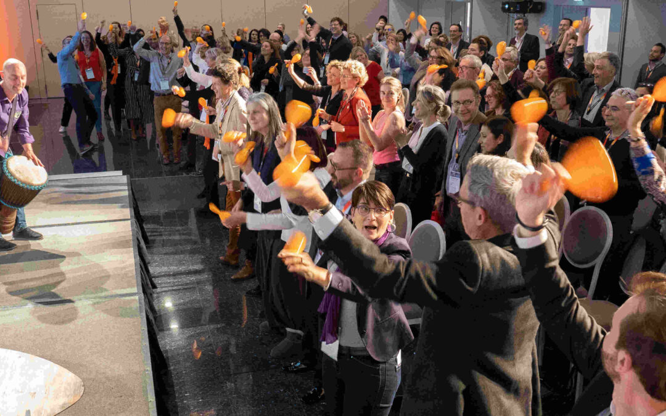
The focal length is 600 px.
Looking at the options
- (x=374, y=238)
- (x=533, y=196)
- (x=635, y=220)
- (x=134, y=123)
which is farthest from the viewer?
(x=134, y=123)

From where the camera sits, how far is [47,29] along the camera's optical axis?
16.0 metres

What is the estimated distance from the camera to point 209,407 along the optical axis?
10.4 feet

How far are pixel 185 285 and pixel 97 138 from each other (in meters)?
6.69

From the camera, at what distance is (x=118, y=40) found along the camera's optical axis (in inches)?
432

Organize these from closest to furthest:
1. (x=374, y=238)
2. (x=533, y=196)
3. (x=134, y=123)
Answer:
(x=533, y=196)
(x=374, y=238)
(x=134, y=123)

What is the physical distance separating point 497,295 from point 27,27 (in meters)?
17.3

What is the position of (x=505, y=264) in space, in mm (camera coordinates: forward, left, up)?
(1455, -420, -138)

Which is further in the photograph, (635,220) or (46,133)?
(46,133)

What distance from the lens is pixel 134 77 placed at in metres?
10.2

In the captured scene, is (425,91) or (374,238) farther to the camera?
(425,91)

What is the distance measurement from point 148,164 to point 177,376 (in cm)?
544

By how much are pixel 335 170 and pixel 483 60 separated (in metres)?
4.92

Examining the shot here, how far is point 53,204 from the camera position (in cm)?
513

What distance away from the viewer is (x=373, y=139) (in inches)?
176

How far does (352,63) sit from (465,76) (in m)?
0.97

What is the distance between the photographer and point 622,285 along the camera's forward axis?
306cm

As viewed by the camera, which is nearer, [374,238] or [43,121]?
[374,238]

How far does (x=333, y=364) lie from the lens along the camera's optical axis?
242 cm

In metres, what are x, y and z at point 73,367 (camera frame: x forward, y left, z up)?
(2.66, 1.15, -0.71)

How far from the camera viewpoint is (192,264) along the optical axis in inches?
204

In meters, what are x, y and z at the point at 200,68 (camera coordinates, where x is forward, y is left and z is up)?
(8.73, 1.93, 2.04)

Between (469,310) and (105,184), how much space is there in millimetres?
4787
